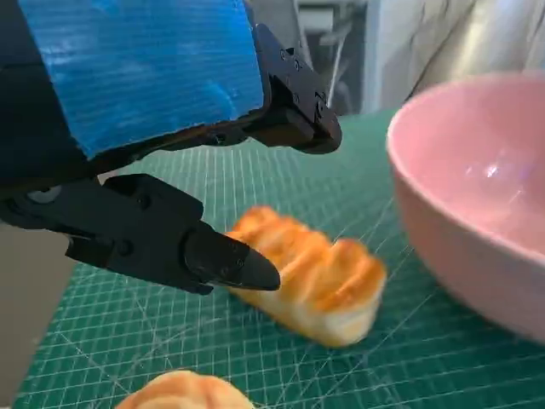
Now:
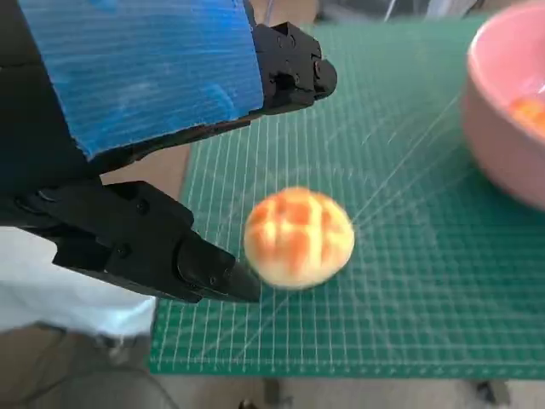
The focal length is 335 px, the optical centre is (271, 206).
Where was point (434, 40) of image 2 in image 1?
[366, 136]
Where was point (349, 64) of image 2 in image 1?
[277, 170]
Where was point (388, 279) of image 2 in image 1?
out of view
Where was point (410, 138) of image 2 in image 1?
hidden
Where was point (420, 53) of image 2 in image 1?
[353, 150]
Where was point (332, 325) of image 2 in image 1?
out of view
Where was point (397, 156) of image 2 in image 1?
hidden
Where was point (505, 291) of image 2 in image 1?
out of view
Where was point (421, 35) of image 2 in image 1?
[352, 133]
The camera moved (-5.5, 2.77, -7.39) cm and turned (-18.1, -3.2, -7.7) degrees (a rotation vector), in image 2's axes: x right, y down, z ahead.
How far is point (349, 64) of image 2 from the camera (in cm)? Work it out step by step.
Match in image 1: (277, 170)
Lens distortion: small
Without the rotation = (277, 170) rotated by (18.1, 3.2, 7.7) degrees = (310, 58)
Parallax in x = 310 - 349 = -39 px
Pixels from centre = 310 - 271 = 39 px
Depth = (focal length × move right - pixels from centre × move ahead) / parallax = (335 × (-5.5) - 39 × (-7.39)) / (-39) = (-1842.5 - (-288.21)) / (-39) = -1554.29 / (-39) = 39.9 cm
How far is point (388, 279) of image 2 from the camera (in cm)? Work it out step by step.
Match in image 1: out of view, so can't triangulate
Depth ≈ 24.4 cm
